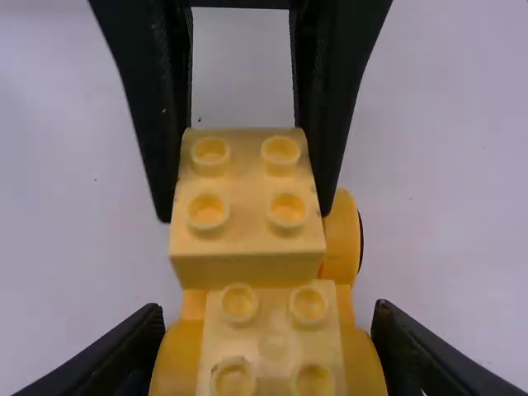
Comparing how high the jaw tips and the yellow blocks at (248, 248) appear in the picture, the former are lower.
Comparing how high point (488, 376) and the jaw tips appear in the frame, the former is lower.
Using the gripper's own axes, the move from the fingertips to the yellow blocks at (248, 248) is 0.4 centimetres left, 3.6 centimetres up and 1.5 centimetres back.
